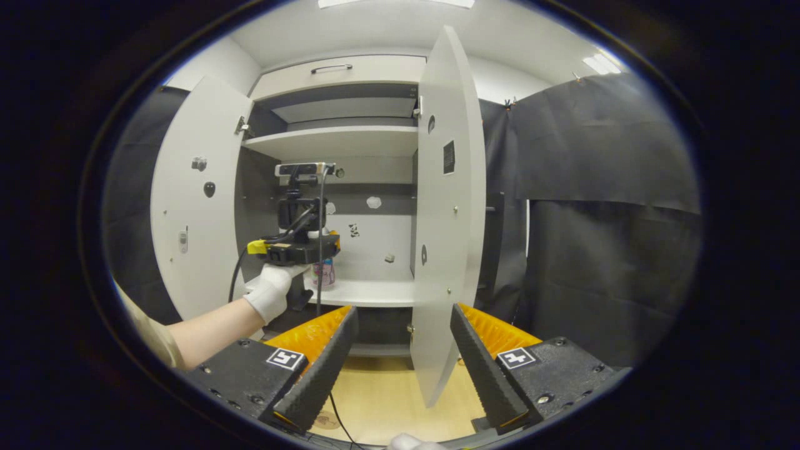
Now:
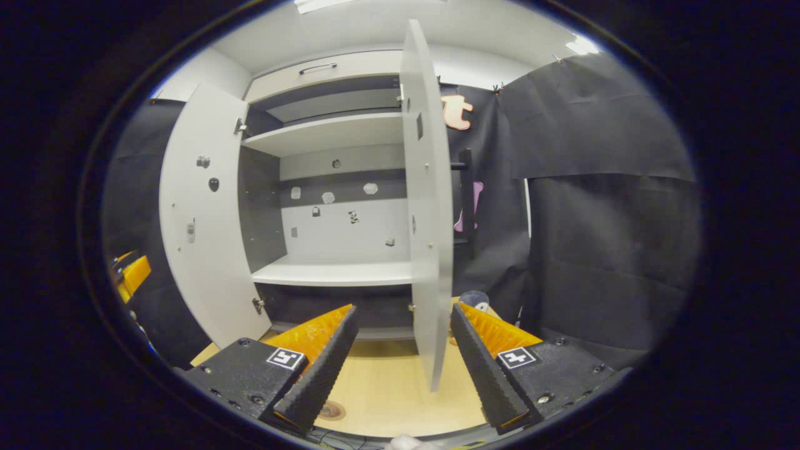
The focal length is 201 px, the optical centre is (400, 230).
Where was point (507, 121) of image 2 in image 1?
[516, 139]
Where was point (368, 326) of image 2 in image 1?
[363, 342]
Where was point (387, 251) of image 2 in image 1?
[386, 268]
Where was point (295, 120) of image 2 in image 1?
[300, 122]
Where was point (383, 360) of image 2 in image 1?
[376, 376]
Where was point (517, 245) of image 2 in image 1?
[514, 265]
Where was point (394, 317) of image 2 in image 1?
[391, 335]
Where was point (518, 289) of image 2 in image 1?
[511, 307]
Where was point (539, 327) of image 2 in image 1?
hidden
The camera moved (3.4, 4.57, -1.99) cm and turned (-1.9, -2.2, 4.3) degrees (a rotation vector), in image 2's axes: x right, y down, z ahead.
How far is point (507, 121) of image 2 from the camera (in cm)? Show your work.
Match in image 1: (516, 139)
Lens distortion: too large to triangulate
Estimated depth ~ 91.9 cm
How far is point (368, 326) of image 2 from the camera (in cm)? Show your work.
Match in image 1: (363, 342)
Lens distortion: too large to triangulate
Estimated depth ~ 59.1 cm
